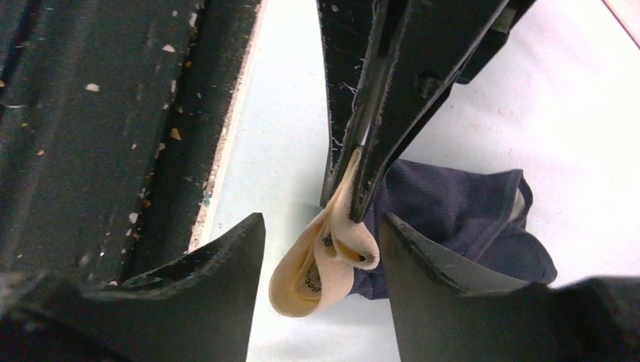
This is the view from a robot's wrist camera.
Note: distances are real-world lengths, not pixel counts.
(1) What's the length of the vector from the spot at (17, 173) to the spot at (560, 233)?
Solution: 43.2 cm
(2) Determine whether the spot at (560, 233) is positioned at a distance of less than 60 cm from the camera. Reply YES or NO.
Solution: YES
(3) Is the spot at (303, 80) more in the foreground than the spot at (595, 164)? Reply YES or NO.
Solution: YES
(4) How far away from the viewer does the spot at (81, 253) sit?
Solution: 14.3 cm
(5) Could you check if the spot at (17, 173) is closer to the camera than 9 cm? Reply YES or NO.
Solution: NO
(6) Does the spot at (235, 207) appear closer to the camera than the spot at (527, 82) in this picture? Reply YES or NO.
Solution: YES
(7) dist the spot at (527, 82) to the spot at (235, 207)?
Solution: 29.8 cm
